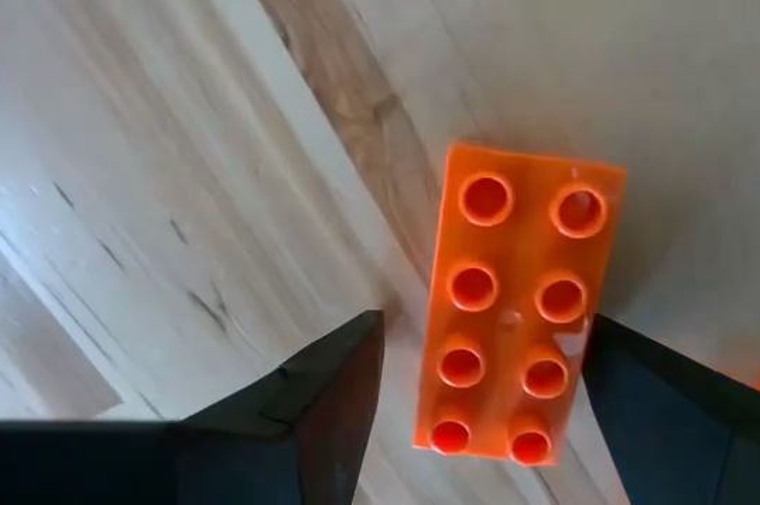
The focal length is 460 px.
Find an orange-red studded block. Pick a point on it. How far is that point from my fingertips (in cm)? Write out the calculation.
Where the fingertips would meet: at (491, 334), depth ≈ 11.0 cm
Orange-red studded block: at (529, 209), depth ≈ 8.1 cm
Ahead = object depth - fingertip depth = 8.1 - 11.0 = -2.9 cm
Right of the fingertips ≈ 0.4 cm
Down from the fingertips ≈ -2.7 cm
Straight-line distance = √(ahead² + right² + down²) = √((-2.9)² + 0.4² + (-2.7)²) = 4.0 cm
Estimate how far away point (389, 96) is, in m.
0.09
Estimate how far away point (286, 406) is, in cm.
6.2
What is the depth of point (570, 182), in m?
0.08
